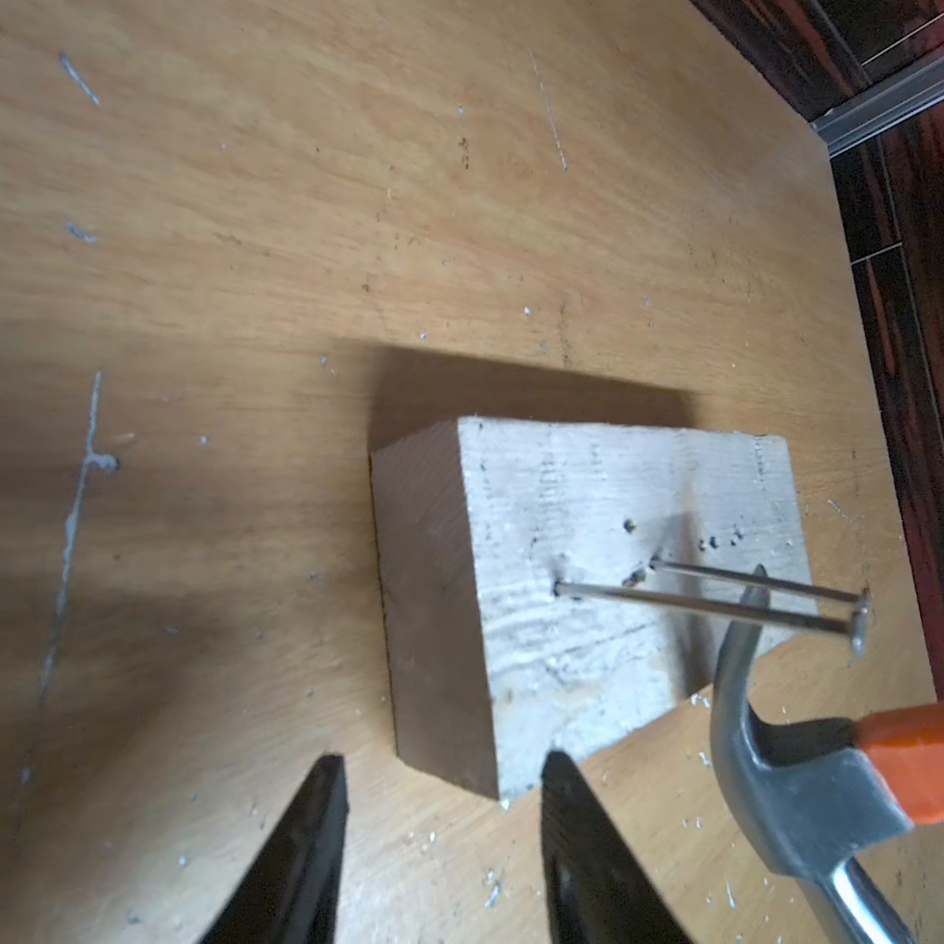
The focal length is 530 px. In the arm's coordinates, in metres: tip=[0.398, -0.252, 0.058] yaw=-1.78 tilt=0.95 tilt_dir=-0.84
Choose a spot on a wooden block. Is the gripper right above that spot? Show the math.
Wooden block: at (511, 506)
Where the gripper would land: (319, 735)
Gap right in the image ≈ 0.029 m
Gap up in the image ≈ 0.050 m
Image right, in the arm's axes = (cos(yaw), sin(yaw)) = (cos(-1.78), sin(-1.78)) = (-0.208, -0.978)
Image up, in the arm's axes = (-sin(yaw), cos(yaw)) = (0.978, -0.208)
Move = gap right × image right + gap up × image up = 0.029 × (-0.208, -0.978) + 0.050 × (0.978, -0.208) = (0.043, -0.039) m
Goal = tip + move = (0.398, -0.252) + (0.043, -0.039) = (0.441, -0.291) m
Length of the move = √(0.043² + (-0.039)²) = 0.058 m
Lined up (within 0.02 m)? 0.058 ≥ 0.02, so no
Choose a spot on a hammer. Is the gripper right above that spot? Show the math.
Hammer: at (831, 784)
Where the gripper would land: (319, 735)
Gap right in the image ≈ 0.133 m
Gap up in the image ≈ -0.019 m
Image right, in the arm's axes = (cos(yaw), sin(yaw)) = (cos(-1.78), sin(-1.78)) = (-0.208, -0.978)
Image up, in the arm's axes = (-sin(yaw), cos(yaw)) = (0.978, -0.208)
Move = gap right × image right + gap up × image up = 0.133 × (-0.208, -0.978) + (-0.019) × (0.978, -0.208) = (-0.046, -0.126) m
Goal = tip + move = (0.398, -0.252) + (-0.046, -0.126) = (0.352, -0.378) m
Length of the move = √((-0.046)² + (-0.126)²) = 0.134 m
Lined up (within 0.02 m)? 0.134 ≥ 0.02, so no
